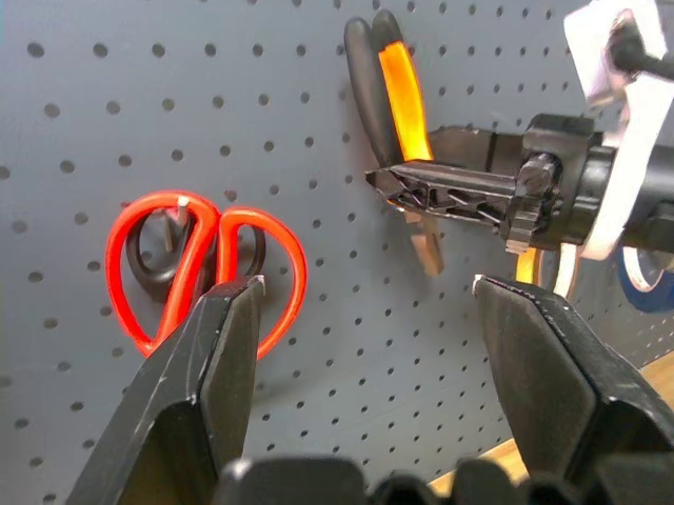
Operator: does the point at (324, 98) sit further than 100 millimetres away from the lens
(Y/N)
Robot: Y
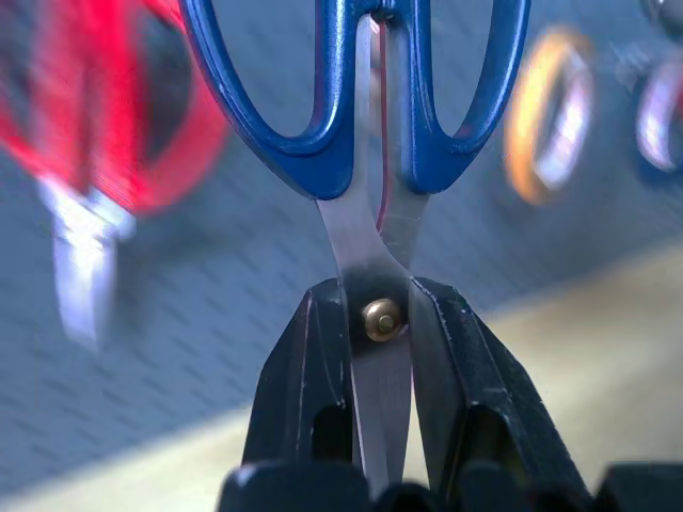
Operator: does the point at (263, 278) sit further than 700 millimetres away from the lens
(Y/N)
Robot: N
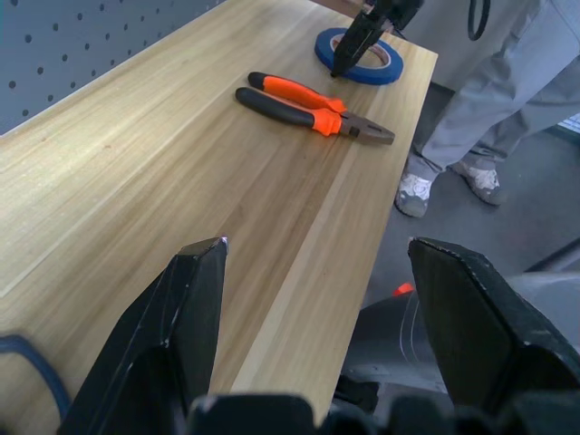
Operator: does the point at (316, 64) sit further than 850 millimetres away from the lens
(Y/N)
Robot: N
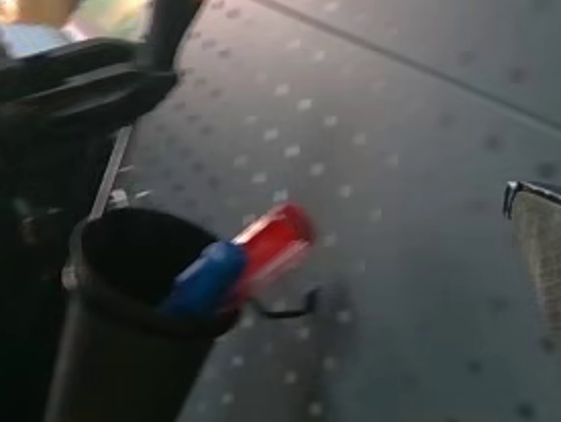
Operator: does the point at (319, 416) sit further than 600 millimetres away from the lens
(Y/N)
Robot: N
